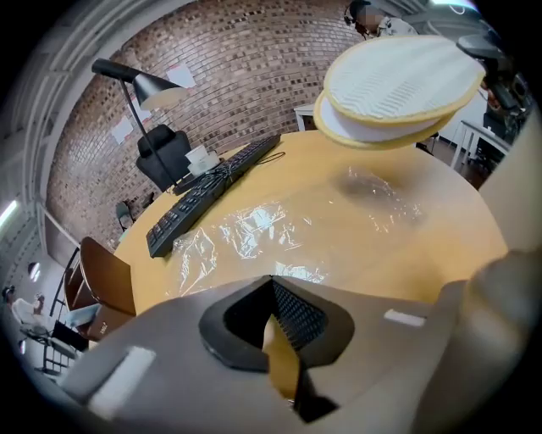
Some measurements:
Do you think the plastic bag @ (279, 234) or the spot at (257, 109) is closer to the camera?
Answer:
Between the plastic bag @ (279, 234) and the spot at (257, 109), the one more in the foreground is the plastic bag @ (279, 234).
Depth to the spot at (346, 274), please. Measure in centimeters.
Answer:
The spot at (346, 274) sits 9.6 centimeters from the camera.
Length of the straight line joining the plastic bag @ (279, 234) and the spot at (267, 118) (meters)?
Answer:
Measured in 3D, the distance from the plastic bag @ (279, 234) to the spot at (267, 118) is 1.535 meters.
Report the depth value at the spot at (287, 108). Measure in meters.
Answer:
From where the picture was taken, the spot at (287, 108) is about 1.182 meters away.
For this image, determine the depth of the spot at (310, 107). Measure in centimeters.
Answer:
The distance between the lens and the spot at (310, 107) is 102.8 centimeters.
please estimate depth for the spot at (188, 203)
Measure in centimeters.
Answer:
Relative to the camera, the spot at (188, 203) sits at a depth of 22.7 centimeters.
